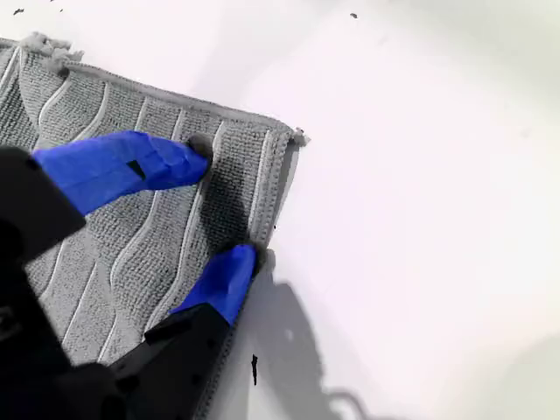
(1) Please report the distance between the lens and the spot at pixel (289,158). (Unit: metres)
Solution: 0.135 metres.
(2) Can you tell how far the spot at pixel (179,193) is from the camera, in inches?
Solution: About 5.6 inches.
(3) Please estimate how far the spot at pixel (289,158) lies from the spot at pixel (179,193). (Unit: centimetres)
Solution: About 4.1 centimetres, straight-line.
